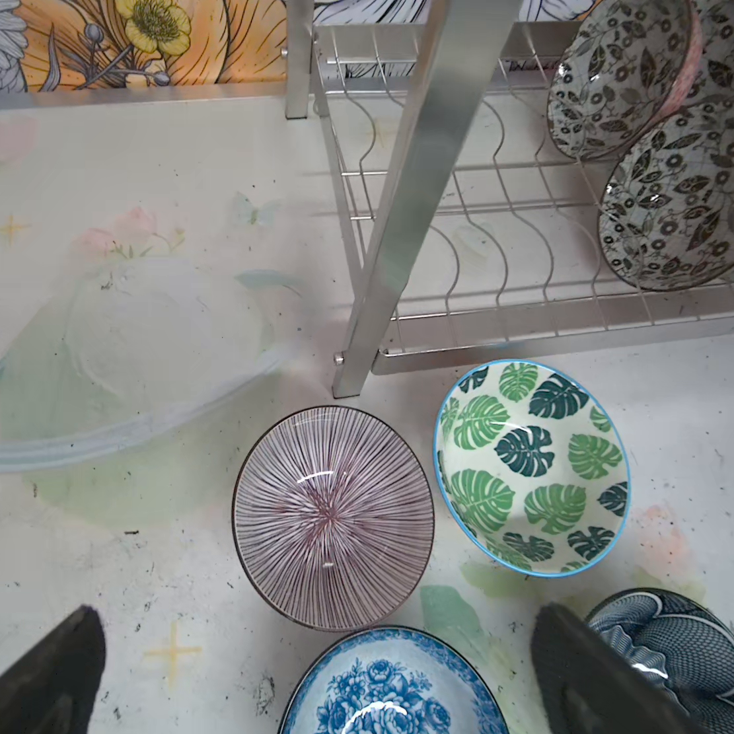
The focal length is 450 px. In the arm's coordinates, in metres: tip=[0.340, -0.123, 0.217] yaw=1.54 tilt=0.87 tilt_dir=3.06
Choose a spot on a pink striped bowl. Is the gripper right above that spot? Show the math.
Pink striped bowl: pixel (332, 518)
Going straight down, the gripper lands at: (298, 608)
Offset right in the image ≈ 0.023 m
Offset up in the image ≈ 0.049 m
Image right, in the arm's axes = (cos(yaw), sin(yaw)) = (cos(1.54), sin(1.54)) = (0.031, 1.000)
Image up, in the arm's axes = (-sin(yaw), cos(yaw)) = (-1.000, 0.031)
Move = offset right · image right + offset up · image up = 0.023 · (0.031, 1.000) + 0.049 · (-1.000, 0.031) = (-0.048, 0.025) m
New position = tip + move = (0.340, -0.123) + (-0.048, 0.025) = (0.292, -0.098) m
Length of the move = √((-0.048)² + 0.025²) = 0.054 m
Lined up (within 0.02 m)? 0.054 ≥ 0.02, so no
